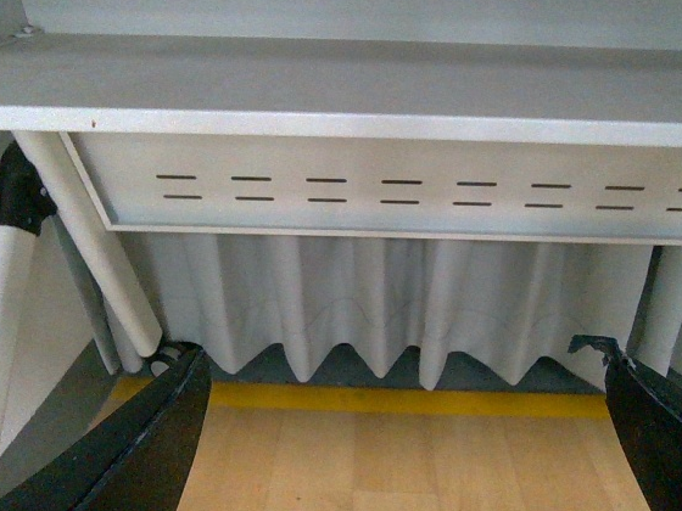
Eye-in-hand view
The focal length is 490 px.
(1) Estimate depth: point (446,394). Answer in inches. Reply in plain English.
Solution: From the viewpoint of this photo, point (446,394) is 32.0 in away.
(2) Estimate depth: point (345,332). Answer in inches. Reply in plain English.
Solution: From the viewpoint of this photo, point (345,332) is 32.4 in away.
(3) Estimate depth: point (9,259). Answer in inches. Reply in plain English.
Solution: From the viewpoint of this photo, point (9,259) is 20.1 in away.
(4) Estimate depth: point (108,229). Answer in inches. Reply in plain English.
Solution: From the viewpoint of this photo, point (108,229) is 23.4 in away.
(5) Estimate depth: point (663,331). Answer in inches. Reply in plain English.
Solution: From the viewpoint of this photo, point (663,331) is 28.4 in away.
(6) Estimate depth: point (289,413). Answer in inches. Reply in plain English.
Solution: From the viewpoint of this photo, point (289,413) is 30.8 in away.
